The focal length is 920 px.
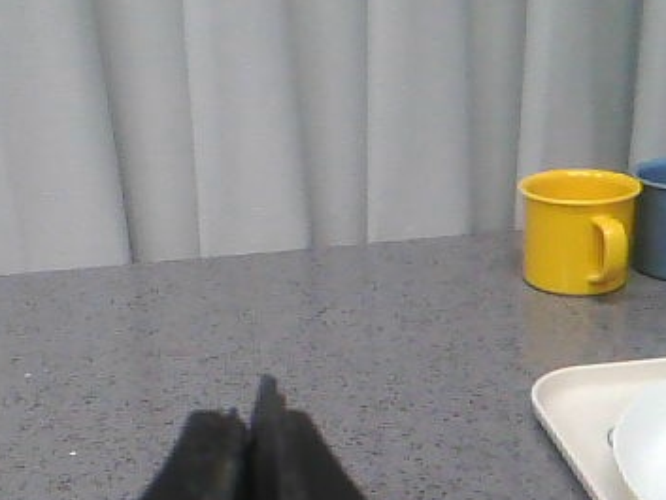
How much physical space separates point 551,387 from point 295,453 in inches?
16.79

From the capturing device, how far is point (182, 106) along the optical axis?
72.0 cm

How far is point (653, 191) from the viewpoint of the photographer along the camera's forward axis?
64.7 centimetres

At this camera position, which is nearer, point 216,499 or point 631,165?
point 216,499

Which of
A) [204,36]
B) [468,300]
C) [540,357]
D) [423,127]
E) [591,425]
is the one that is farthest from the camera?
[423,127]

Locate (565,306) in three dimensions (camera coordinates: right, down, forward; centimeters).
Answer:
(15.3, 3.8, 63.0)

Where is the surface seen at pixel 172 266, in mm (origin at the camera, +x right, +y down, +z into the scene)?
(-129, 14, 737)

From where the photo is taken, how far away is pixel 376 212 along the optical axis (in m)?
0.760

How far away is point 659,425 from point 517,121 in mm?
354

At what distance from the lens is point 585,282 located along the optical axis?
2.093 ft

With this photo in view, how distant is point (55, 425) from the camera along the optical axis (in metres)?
0.503

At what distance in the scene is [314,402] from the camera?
0.517 m

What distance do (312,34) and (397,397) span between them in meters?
0.321

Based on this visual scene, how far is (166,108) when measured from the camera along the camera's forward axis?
72.0 centimetres

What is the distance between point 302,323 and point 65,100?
0.254 metres

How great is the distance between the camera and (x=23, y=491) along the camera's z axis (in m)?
0.443

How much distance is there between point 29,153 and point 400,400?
36.3 cm

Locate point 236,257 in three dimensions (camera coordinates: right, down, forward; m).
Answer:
(-0.078, 0.006, 0.749)

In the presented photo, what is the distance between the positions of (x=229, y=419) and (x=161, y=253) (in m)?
0.656

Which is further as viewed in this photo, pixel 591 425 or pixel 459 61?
pixel 459 61

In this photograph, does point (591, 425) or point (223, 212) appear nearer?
point (591, 425)

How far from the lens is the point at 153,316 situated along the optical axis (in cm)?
64.3

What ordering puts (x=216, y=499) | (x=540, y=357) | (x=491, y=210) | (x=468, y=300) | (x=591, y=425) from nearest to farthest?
(x=216, y=499) → (x=591, y=425) → (x=540, y=357) → (x=468, y=300) → (x=491, y=210)
